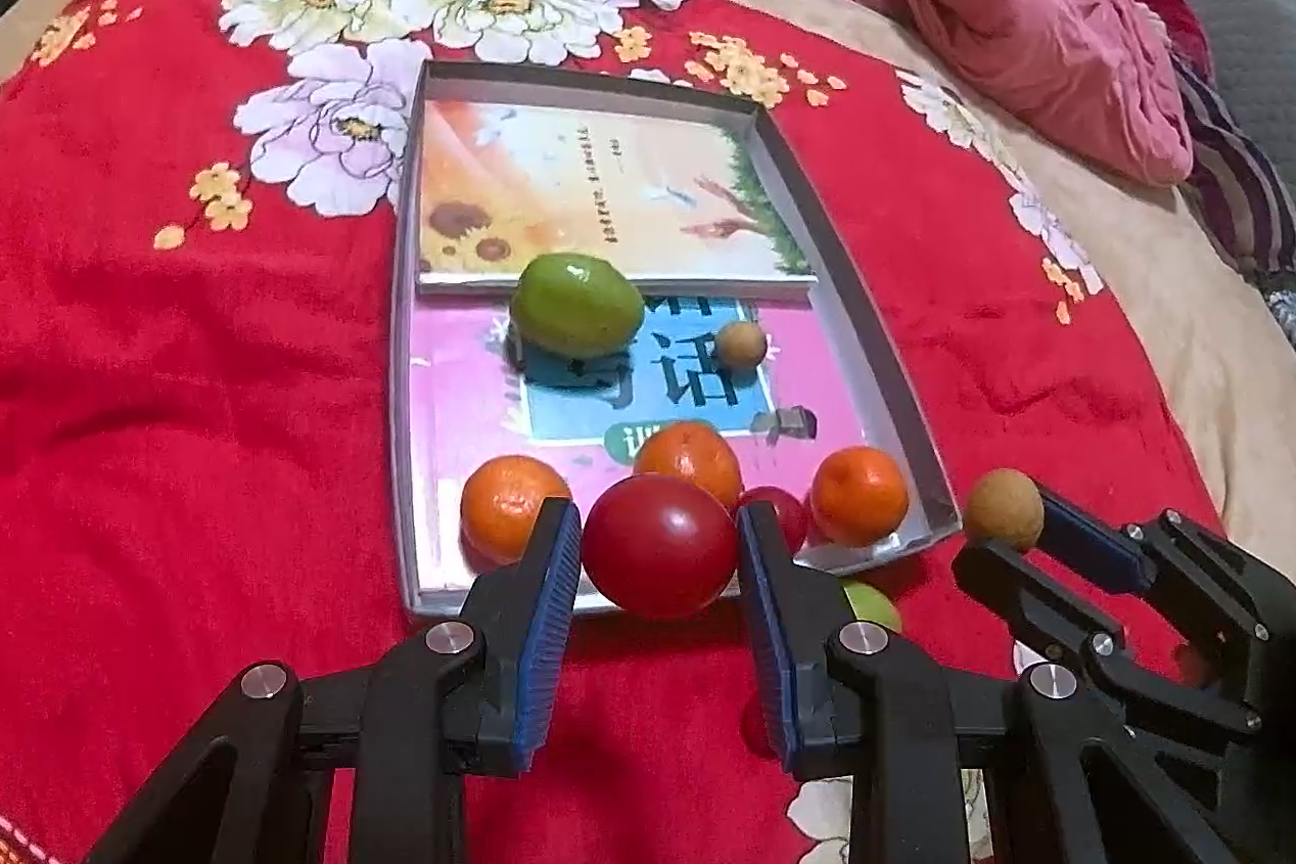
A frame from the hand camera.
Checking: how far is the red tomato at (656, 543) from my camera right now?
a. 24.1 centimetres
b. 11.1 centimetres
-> b
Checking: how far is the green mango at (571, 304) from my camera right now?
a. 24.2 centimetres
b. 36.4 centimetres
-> a
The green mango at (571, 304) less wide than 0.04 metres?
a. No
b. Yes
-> a
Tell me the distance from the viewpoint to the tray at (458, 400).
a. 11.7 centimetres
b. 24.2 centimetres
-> b
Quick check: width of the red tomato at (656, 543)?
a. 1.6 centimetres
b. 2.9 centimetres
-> b
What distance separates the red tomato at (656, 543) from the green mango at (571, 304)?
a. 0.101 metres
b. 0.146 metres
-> b
